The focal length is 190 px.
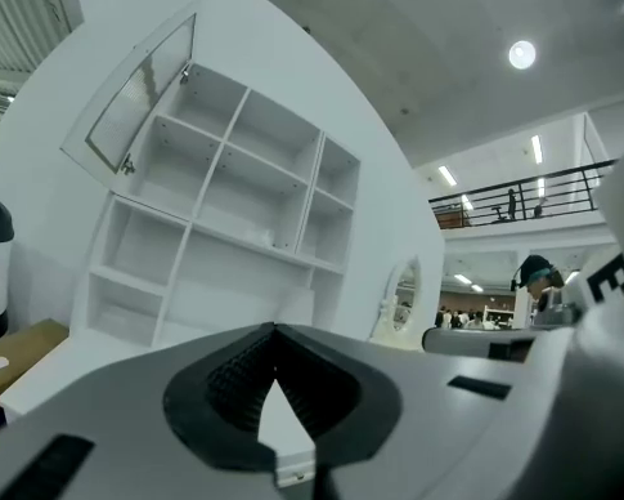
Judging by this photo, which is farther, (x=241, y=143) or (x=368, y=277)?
(x=368, y=277)

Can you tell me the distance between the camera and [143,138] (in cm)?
44.9

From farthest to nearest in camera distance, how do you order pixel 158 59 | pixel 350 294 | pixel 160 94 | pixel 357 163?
pixel 350 294, pixel 357 163, pixel 160 94, pixel 158 59

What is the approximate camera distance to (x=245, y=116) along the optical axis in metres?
0.824

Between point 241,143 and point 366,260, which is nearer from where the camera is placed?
point 241,143

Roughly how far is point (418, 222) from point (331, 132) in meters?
1.305

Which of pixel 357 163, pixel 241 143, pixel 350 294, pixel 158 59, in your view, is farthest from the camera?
pixel 350 294

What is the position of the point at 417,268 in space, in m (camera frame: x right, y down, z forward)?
(0.982, 0.184, 1.774)

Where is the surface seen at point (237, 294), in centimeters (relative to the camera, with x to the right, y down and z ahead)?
(-35.6, 22.4, 89.6)

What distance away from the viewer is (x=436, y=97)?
130.69 inches

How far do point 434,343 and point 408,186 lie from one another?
2041 millimetres

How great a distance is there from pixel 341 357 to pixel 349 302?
1.294 meters

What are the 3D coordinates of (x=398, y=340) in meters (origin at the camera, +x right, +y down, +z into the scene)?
(0.760, 0.787, 1.626)

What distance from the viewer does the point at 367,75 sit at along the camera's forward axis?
322.8 centimetres

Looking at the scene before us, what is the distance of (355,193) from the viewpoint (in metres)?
1.011

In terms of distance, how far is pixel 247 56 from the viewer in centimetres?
86.0

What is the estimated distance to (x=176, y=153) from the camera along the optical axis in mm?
694

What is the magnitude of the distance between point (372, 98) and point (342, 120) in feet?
12.010

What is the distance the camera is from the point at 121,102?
9.81 inches

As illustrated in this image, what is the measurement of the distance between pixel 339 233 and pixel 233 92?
879 mm

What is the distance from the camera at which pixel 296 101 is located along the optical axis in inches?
42.23

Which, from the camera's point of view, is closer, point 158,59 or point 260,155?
point 158,59

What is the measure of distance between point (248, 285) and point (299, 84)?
4.519ft
